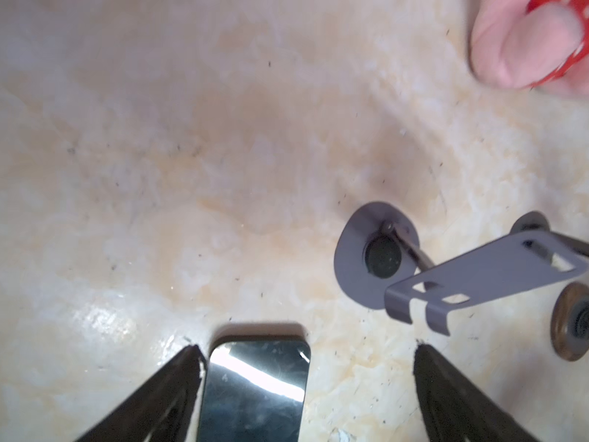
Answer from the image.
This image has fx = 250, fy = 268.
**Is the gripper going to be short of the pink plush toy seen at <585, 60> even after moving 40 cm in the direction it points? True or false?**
False

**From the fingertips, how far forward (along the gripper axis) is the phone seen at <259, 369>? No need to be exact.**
5 cm

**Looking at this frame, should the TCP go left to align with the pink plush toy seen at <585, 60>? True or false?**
False

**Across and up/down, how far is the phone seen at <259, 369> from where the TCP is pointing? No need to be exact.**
3 cm to the left; 8 cm down

